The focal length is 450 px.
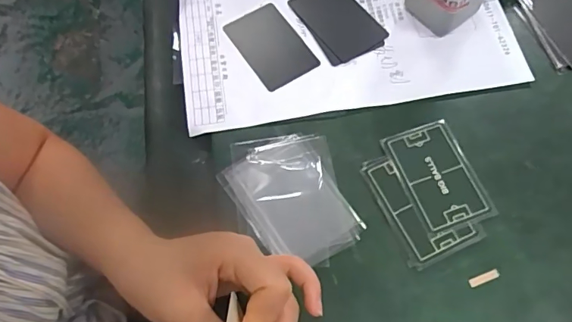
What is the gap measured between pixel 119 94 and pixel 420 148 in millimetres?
1182

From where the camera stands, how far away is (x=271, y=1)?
1.422ft

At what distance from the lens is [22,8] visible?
148.5 centimetres

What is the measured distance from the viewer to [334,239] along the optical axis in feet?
1.073

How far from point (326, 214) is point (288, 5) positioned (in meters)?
0.213

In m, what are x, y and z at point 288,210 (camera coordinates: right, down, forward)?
(0.003, 0.037, 0.334)

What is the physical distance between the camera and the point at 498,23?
1.342 feet

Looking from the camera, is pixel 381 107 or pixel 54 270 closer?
pixel 54 270

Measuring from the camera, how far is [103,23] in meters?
1.472

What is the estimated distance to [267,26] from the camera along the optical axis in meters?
0.425

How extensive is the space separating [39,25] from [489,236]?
1.561 meters

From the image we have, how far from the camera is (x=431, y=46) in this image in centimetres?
40.4

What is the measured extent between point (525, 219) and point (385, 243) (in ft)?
0.353

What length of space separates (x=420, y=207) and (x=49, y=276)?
257 mm

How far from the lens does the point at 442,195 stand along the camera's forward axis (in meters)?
0.335

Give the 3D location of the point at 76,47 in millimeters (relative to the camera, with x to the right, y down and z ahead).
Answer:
(-637, -347, 1434)

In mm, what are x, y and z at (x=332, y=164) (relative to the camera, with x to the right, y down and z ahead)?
(38, 3, 354)

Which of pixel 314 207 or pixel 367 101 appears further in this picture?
pixel 367 101

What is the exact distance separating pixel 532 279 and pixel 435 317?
7.7 cm

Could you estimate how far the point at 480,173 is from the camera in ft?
1.131

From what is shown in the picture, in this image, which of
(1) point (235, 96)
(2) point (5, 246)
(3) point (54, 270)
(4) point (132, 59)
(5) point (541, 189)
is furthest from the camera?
(4) point (132, 59)

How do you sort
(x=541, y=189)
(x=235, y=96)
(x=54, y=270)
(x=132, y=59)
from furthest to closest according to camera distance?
(x=132, y=59) → (x=235, y=96) → (x=541, y=189) → (x=54, y=270)
